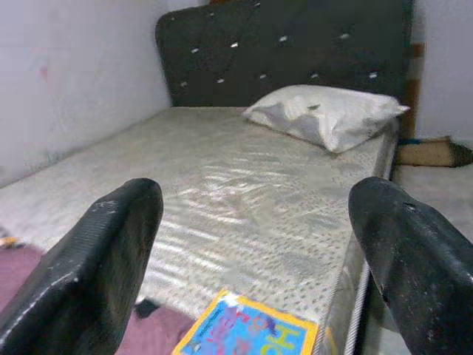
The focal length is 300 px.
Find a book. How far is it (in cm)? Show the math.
Location: (248, 331)
Opposite edges: (195, 322), (315, 322)
Apparent span = 315 − 195 = 120 px
True span ≈ 19.6 cm
Distance = focal length × true span ÷ apparent span = 300 × 19.6 ÷ 120 = 49.0 cm
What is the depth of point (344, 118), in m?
1.005
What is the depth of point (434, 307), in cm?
6.2
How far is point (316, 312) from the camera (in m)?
0.509
